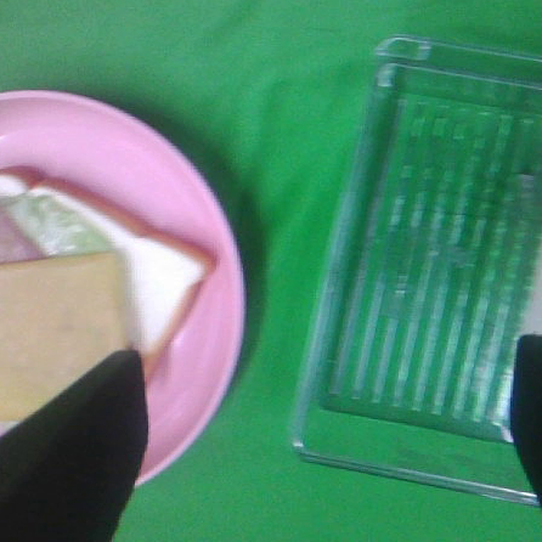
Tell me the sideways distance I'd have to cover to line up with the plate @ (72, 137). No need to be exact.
0.13 m to the left.
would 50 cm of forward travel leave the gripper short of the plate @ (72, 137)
no
